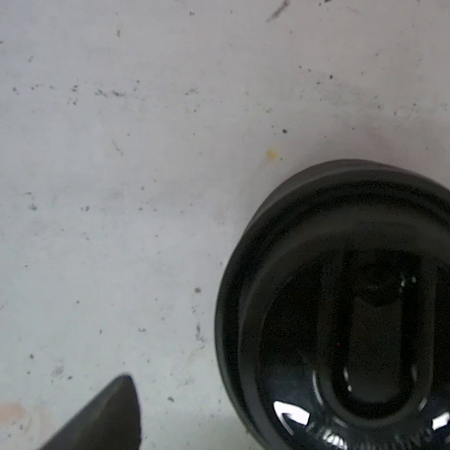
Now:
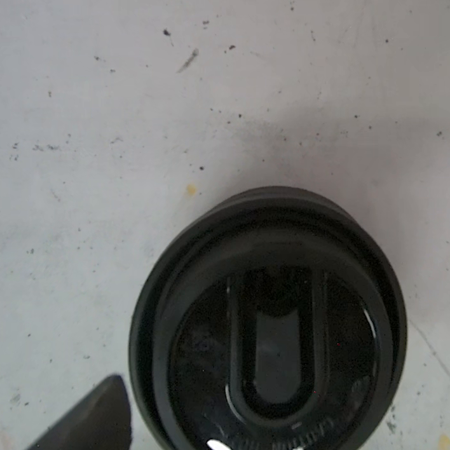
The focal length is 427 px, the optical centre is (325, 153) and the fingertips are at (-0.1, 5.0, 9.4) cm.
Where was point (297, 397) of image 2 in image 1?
[395, 397]
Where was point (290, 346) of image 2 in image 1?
[390, 339]
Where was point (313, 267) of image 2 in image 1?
[423, 254]
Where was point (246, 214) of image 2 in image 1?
[346, 186]
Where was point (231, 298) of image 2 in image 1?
[326, 279]
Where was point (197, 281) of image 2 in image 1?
[292, 256]
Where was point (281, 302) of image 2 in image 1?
[383, 289]
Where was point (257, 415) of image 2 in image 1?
[349, 413]
